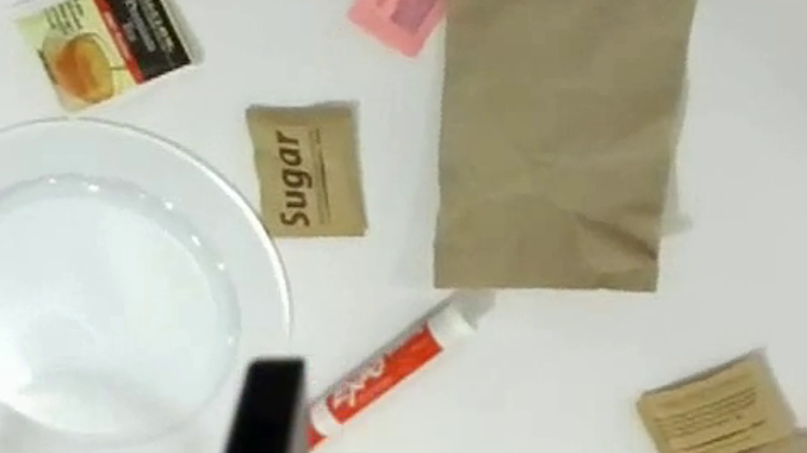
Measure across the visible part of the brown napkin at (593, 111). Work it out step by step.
Real span: about 10.8 cm
Endpoints: (443, 98), (679, 119)
Apparent span = sqrt((679 - 443)^2 + (119 - 98)^2) = 237 px
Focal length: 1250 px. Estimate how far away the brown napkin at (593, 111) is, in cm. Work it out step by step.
Distance = focal length * real span / apparent span = 1250 * 10.8 / 237 = 57.0 cm
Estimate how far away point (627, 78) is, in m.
0.559
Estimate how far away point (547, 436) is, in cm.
61.8
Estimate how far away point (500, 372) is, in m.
0.604
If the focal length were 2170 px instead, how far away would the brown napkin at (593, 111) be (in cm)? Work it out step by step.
Distance = focal length * real span / apparent span = 2170 * 10.8 / 237 = 98.9 cm
